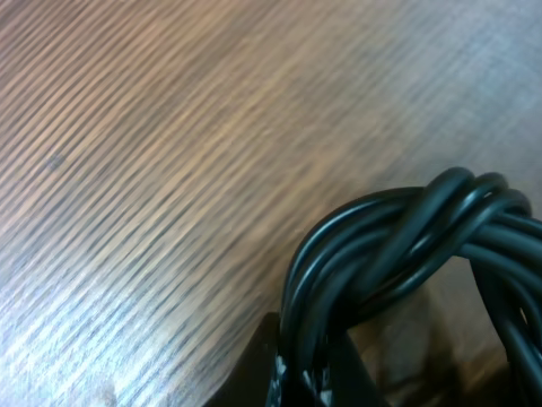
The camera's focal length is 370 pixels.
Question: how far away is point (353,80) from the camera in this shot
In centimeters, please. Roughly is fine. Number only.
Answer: 10

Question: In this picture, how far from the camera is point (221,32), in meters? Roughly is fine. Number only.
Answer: 0.10

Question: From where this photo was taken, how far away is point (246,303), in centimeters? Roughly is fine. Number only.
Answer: 10

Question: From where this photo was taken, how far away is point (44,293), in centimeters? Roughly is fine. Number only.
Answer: 10

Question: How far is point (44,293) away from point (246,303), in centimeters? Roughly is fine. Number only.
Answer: 5

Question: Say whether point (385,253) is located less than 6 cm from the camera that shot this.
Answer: no

